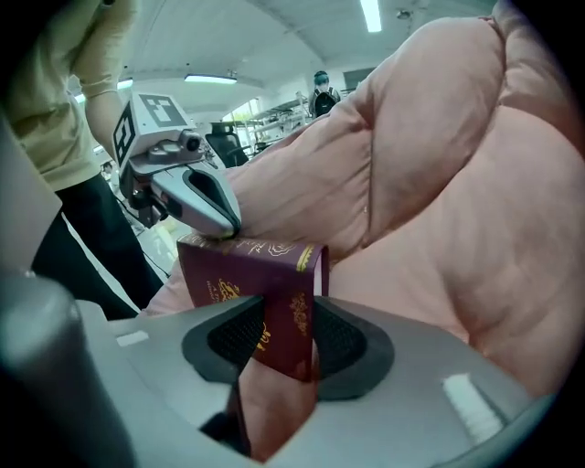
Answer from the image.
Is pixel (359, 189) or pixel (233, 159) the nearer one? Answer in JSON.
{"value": "pixel (359, 189)"}
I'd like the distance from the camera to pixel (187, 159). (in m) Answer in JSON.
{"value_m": 0.140}
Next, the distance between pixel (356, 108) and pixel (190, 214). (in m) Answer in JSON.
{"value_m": 0.240}
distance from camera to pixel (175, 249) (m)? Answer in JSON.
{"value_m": 1.634}
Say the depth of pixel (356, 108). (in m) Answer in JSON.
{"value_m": 0.136}
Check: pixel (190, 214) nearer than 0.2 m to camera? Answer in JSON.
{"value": true}
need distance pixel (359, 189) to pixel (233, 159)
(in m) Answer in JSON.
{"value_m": 1.421}
